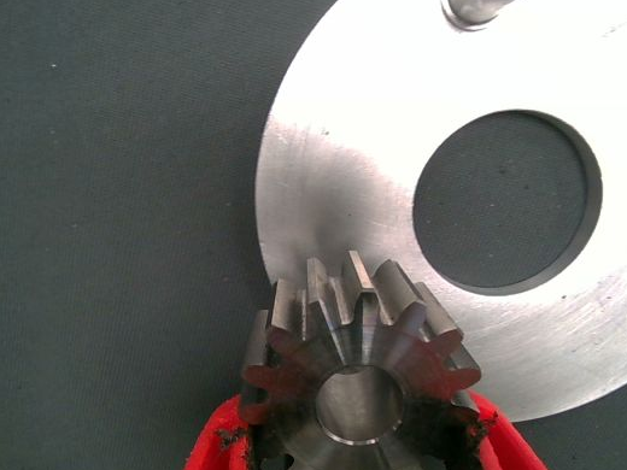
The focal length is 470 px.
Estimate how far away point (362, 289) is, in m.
0.079
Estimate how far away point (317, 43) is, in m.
0.116
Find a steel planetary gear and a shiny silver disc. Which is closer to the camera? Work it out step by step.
Steel planetary gear: at (356, 350), depth ≈ 7.6 cm
Shiny silver disc: at (385, 78), depth ≈ 11.7 cm
Compare the depths: 7.6 < 11.7
Closer: steel planetary gear
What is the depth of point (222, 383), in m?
0.156
